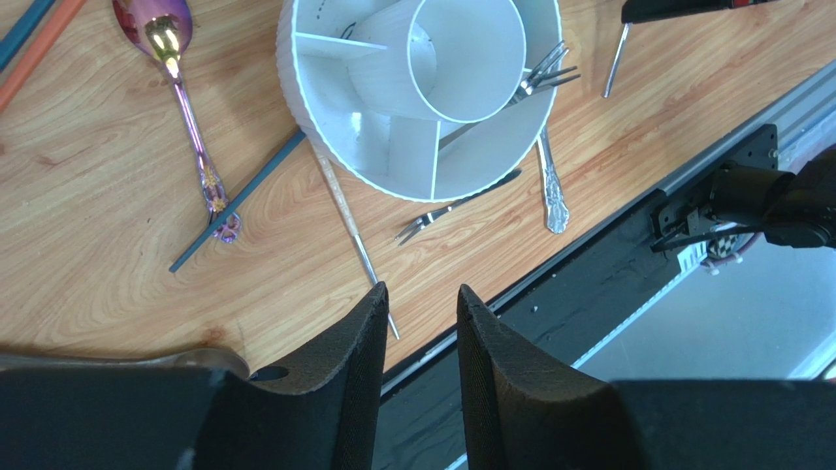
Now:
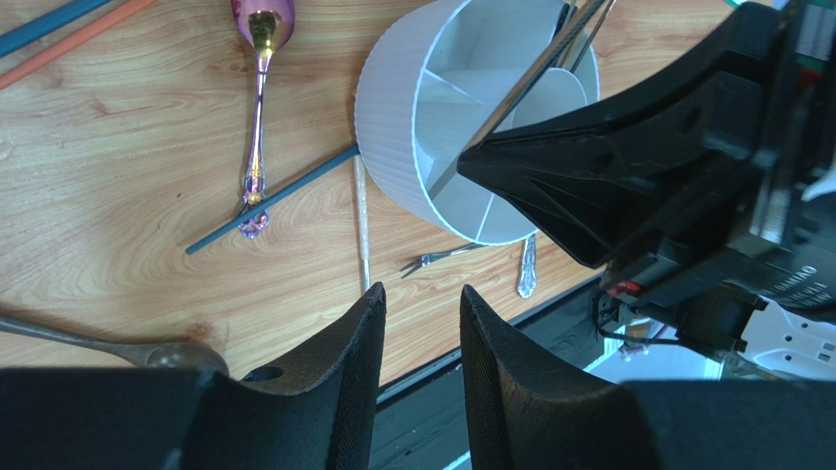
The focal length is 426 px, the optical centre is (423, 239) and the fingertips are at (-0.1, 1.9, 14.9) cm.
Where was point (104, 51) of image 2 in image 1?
[27, 107]
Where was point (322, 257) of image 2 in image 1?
[310, 243]
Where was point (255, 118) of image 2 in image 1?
[190, 129]
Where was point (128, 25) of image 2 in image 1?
[38, 76]
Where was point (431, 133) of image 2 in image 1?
[364, 92]
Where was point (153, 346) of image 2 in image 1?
[176, 357]
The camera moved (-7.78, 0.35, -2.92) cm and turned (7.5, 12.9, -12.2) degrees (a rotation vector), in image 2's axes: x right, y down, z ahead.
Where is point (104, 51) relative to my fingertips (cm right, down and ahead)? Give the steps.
In image 1: (27, 107)
Lens distortion: small
Without the rotation = (27, 107) rotated by (-7.5, -12.9, 12.2) degrees = (-127, 30)
Shift in x = -127 - 104 = -231 px
Pixels from centre = -127 - 423 = -550 px
Depth = (focal length * move right - pixels from centre * move ahead) / shift = (426 * (-7.78) - (-550) * (-2.92)) / (-231) = (-3314.28 - 1606) / (-231) = -4920.28 / (-231) = 21.3 cm
Right of the camera ≈ -16.2 cm
Down from the camera ≈ -9.6 cm
From the fingertips = (right, down, depth) - fingertips = (-16.2, -9.6, 21.3) - (-0.1, 1.9, 14.9) = (-16.1, -11.5, 6.4) cm
Would closing now pinch that exact spot? no
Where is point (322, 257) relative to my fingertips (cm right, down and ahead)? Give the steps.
In image 1: (310, 243)
Lens distortion: small
Without the rotation = (310, 243) rotated by (-7.5, -12.9, 12.2) degrees = (194, 265)
Shift in x = 194 - 322 = -128 px
Pixels from centre = 194 - 423 = -229 px
Depth = (focal length * move right - pixels from centre * move ahead) / shift = (426 * (-7.78) - (-229) * (-2.92)) / (-128) = (-3314.28 - 668.68) / (-128) = -3982.96 / (-128) = 31.1 cm
Right of the camera = (x - centre x) * depth / focal length = (322 - 423) * 31.1 / 426 = -7.4 cm
Down from the camera = (y - centre y) * depth / focal length = (257 - 239) * 31.1 / 426 = 1.3 cm
From the fingertips = (right, down, depth) - fingertips = (-7.4, 1.3, 31.1) - (-0.1, 1.9, 14.9) = (-7.3, -0.6, 16.2) cm
Would closing now pinch that exact spot? no
